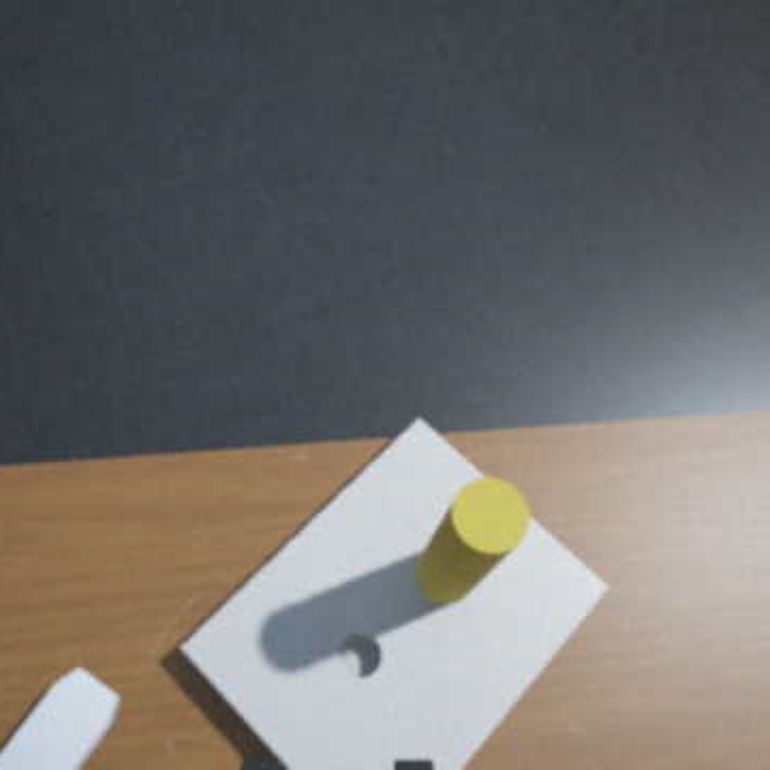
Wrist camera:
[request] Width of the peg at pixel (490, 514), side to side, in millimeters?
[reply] 16 mm.
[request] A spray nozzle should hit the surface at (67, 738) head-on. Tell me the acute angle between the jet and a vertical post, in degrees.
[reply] 0 degrees.
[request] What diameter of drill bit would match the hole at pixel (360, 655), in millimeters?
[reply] 11 mm.
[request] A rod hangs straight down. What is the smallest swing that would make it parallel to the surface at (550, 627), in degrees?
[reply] 90 degrees.
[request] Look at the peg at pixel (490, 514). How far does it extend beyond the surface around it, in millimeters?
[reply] 54 mm.
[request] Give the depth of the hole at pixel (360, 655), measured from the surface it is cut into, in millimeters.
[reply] 7 mm.
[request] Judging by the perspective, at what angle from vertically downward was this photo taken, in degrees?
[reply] 27 degrees.
